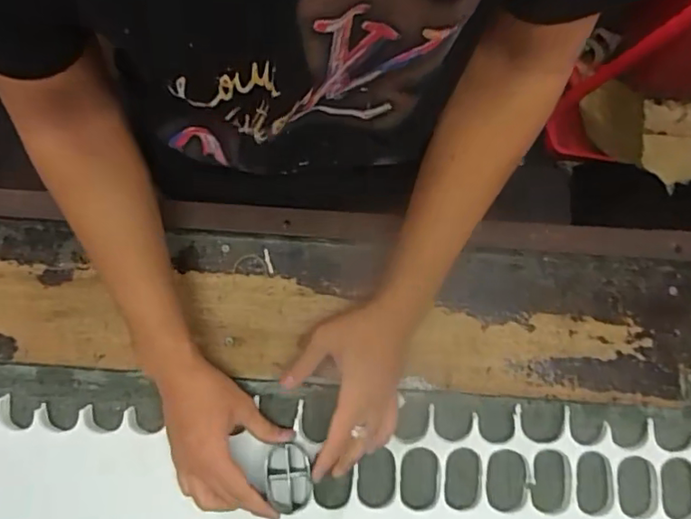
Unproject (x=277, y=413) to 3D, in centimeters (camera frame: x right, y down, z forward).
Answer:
(-6.6, 14.8, 54.8)

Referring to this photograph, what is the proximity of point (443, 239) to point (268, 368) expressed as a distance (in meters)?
0.223

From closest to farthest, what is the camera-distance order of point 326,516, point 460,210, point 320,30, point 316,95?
point 320,30 < point 316,95 < point 460,210 < point 326,516

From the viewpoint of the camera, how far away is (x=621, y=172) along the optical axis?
5.655 feet

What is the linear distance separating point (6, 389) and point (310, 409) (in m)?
0.298

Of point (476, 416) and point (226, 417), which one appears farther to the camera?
point (476, 416)

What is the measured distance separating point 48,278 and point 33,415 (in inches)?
5.38

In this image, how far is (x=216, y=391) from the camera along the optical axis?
19.86 inches

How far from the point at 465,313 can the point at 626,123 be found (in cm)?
144.6

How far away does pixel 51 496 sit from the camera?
527 millimetres

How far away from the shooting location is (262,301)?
582 mm

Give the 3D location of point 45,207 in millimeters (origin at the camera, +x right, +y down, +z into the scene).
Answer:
(-307, -53, 574)

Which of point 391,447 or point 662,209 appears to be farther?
point 662,209

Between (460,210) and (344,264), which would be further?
(344,264)

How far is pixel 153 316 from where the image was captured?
1.613 feet

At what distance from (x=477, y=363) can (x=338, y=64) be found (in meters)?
0.347

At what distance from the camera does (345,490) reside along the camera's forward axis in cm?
54.0

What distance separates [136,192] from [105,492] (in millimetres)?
289

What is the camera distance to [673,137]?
5.763 ft

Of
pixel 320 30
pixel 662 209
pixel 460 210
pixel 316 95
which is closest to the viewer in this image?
pixel 320 30

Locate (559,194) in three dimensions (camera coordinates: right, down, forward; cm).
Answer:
(58.4, -17.7, 159.0)

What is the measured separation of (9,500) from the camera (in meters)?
0.517

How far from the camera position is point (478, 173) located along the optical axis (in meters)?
0.449
